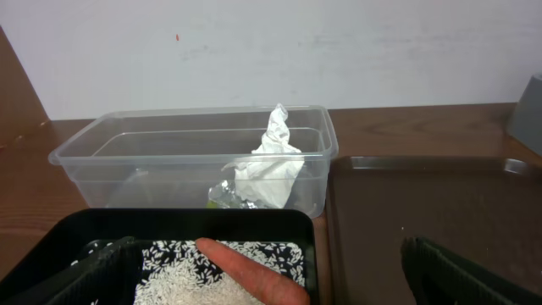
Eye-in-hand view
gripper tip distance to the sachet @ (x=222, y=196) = 228 mm
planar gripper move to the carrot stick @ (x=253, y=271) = 17 mm to the left; 133 mm down
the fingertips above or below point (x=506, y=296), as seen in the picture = above
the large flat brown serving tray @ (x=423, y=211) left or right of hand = right
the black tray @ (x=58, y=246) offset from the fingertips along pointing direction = 141 mm
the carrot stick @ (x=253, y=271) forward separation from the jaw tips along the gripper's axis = 105 mm
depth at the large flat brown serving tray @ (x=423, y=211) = 333 mm
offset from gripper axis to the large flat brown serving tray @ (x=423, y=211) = 184 mm to the right; 139 mm down
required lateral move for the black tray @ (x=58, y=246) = left
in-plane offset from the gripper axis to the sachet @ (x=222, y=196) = 58 mm to the left; 112 mm down
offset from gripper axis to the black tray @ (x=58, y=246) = 224 mm to the left; 141 mm down
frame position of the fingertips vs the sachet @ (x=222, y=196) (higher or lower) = lower
